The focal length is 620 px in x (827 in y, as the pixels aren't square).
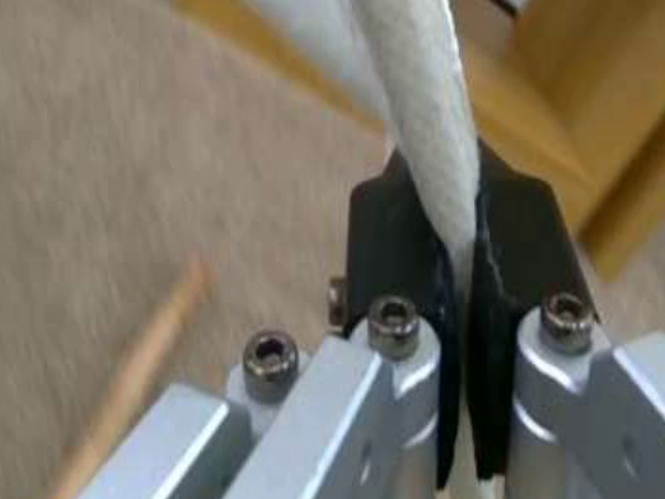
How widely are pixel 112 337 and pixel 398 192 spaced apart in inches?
13.22

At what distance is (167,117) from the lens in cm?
56.0

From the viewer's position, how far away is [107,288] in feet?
1.412

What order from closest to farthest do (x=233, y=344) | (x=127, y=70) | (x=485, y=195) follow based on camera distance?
(x=485, y=195)
(x=233, y=344)
(x=127, y=70)

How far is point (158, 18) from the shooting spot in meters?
0.642

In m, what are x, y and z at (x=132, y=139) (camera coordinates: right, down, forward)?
(-0.166, -0.070, 0.523)

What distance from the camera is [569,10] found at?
955 millimetres

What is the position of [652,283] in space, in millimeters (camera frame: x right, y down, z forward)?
(523, 42, 972)

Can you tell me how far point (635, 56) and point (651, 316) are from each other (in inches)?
11.45

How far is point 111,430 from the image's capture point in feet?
1.196

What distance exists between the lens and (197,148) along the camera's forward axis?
1.840ft

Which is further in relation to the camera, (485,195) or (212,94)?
(212,94)

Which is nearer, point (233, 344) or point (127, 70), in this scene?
point (233, 344)

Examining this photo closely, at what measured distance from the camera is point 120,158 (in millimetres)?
504

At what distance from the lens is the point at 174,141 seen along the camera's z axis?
1.802ft

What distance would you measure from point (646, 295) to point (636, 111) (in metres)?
0.249

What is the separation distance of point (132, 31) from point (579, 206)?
22.43 inches

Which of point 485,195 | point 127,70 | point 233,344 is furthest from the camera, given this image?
point 127,70

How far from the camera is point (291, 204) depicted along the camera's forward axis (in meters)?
0.589

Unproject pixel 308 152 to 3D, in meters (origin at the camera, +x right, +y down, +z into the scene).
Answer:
(-0.026, -0.079, 0.655)

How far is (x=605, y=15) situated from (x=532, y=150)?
25.1 cm

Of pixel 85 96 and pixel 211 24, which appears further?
pixel 211 24

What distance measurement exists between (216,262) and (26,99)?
173 mm
